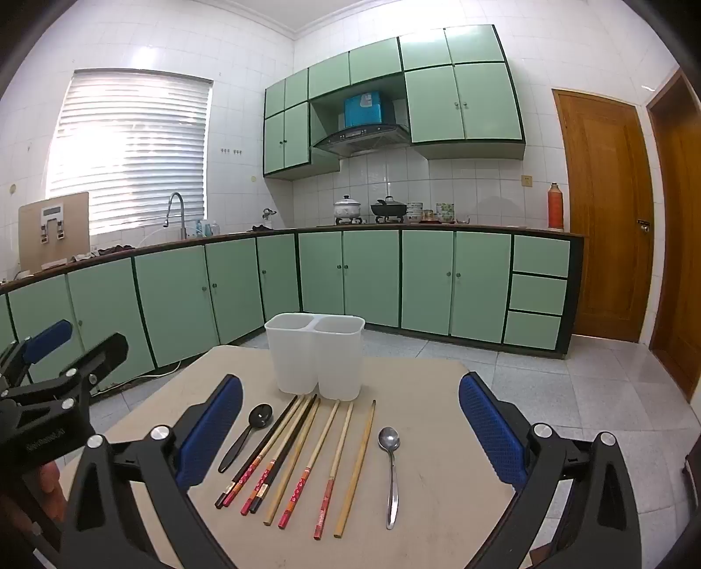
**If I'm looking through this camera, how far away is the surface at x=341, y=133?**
approx. 1.82m

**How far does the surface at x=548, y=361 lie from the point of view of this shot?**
approx. 1.31m

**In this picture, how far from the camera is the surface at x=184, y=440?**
approx. 0.06m

